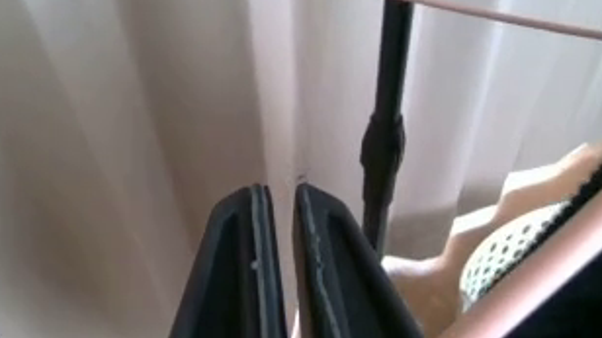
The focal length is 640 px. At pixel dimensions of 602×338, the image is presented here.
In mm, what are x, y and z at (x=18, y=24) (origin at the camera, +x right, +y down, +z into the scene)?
(-257, -132, 570)

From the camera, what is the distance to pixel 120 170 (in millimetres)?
747

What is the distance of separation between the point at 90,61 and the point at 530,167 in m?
1.044

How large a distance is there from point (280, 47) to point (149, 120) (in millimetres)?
179

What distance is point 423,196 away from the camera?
1.211 m

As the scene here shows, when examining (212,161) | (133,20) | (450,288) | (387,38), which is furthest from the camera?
(450,288)

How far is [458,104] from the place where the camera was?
1.071m

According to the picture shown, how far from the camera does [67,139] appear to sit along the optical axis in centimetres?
67.7

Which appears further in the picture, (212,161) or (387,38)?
(212,161)

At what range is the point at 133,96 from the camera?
2.338ft

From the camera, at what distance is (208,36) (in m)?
0.699

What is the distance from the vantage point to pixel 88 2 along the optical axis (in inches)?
23.99

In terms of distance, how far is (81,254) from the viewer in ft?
2.743

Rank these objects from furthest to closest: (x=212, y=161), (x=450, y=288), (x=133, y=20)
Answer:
1. (x=450, y=288)
2. (x=212, y=161)
3. (x=133, y=20)

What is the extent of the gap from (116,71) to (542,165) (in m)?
1.056

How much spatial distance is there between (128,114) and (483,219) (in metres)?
0.946

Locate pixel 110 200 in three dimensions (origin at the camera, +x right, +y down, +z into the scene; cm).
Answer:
(-23.5, 3.8, 76.5)

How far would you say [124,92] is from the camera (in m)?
0.699

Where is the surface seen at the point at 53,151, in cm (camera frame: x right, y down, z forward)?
(-27.6, -2.1, 69.1)

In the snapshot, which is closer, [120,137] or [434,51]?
[120,137]

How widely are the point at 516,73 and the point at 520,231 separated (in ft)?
0.913

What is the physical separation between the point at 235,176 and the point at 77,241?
0.229 metres
